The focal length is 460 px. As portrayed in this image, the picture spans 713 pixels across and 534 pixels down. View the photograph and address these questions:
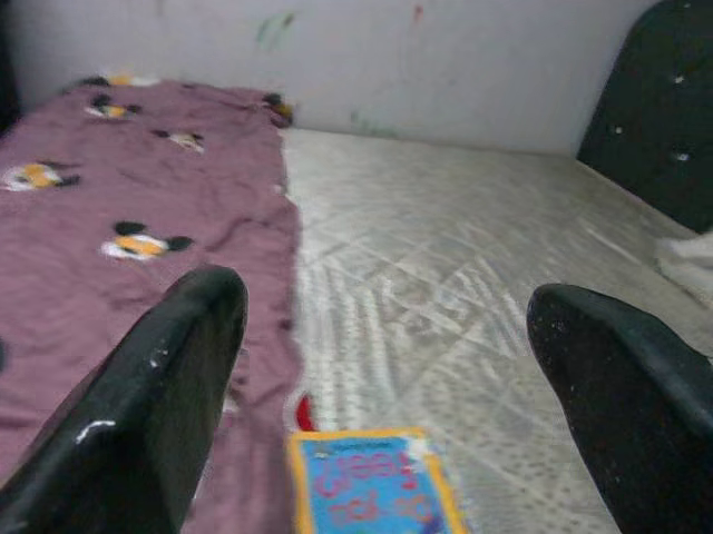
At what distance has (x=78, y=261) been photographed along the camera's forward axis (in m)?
0.674

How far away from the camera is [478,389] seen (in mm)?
607

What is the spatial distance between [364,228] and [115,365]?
2.923ft

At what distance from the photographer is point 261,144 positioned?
1.214m

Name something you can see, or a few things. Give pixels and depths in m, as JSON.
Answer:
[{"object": "book", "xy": [374, 490], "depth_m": 0.452}]

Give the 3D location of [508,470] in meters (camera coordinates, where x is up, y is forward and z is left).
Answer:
(-0.231, 0.509, -0.167)

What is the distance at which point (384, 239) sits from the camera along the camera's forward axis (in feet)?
3.017

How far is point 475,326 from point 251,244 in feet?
1.319

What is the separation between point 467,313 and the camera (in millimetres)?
752

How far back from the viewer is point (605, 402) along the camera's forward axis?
0.245ft

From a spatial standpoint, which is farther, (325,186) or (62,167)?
(325,186)

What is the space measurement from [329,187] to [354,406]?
0.662 m

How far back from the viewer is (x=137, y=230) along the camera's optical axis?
0.774 meters

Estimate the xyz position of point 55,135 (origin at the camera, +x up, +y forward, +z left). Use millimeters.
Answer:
(295, 1010, 689)

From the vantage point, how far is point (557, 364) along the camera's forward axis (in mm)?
91

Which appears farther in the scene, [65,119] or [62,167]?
[65,119]

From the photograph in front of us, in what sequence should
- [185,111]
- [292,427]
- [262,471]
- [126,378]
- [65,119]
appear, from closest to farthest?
1. [126,378]
2. [262,471]
3. [292,427]
4. [65,119]
5. [185,111]
